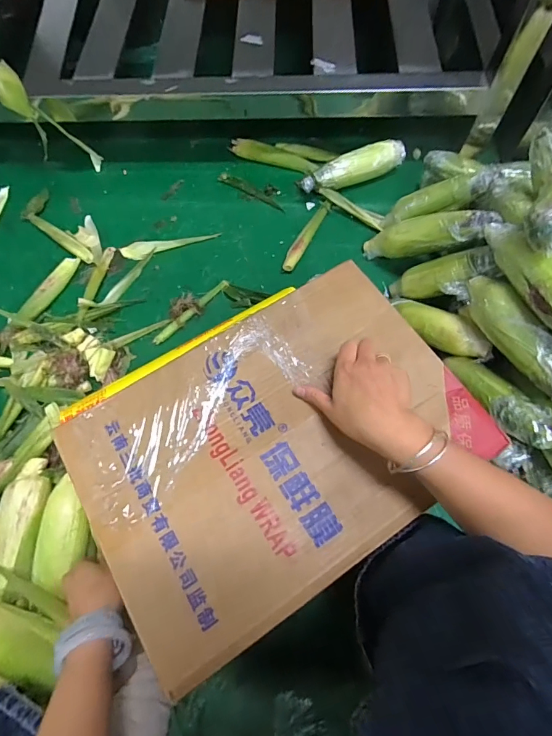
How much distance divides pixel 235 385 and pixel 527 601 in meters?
0.337

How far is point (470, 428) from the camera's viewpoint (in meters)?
0.432

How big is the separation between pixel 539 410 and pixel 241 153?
781 millimetres

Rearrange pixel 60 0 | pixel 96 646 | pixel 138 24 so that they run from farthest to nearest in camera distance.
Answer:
pixel 60 0, pixel 138 24, pixel 96 646

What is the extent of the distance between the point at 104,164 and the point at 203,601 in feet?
2.993

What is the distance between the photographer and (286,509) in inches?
16.01

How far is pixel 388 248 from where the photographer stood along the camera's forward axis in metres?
0.718

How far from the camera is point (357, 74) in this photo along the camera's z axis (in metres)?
0.740

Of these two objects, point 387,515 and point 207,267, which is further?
point 207,267

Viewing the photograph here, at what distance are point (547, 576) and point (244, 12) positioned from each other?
1089 millimetres

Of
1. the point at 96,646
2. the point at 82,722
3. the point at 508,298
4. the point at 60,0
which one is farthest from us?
the point at 60,0

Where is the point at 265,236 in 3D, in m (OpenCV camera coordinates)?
(-0.022, -0.273, 0.804)

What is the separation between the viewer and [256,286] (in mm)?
756

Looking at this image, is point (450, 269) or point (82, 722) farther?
point (450, 269)

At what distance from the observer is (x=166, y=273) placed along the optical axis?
2.526ft

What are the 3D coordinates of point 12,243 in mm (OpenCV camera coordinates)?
(-556, -261, 816)

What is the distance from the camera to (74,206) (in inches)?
32.97

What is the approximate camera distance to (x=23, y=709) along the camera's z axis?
0.366 m

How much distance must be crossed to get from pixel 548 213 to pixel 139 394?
0.529 metres

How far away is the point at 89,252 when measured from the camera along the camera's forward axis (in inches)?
30.59

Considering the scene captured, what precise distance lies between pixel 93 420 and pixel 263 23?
2.906 ft

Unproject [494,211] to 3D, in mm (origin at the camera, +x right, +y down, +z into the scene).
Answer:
(343, -246, 608)

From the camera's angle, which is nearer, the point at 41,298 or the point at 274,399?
the point at 274,399
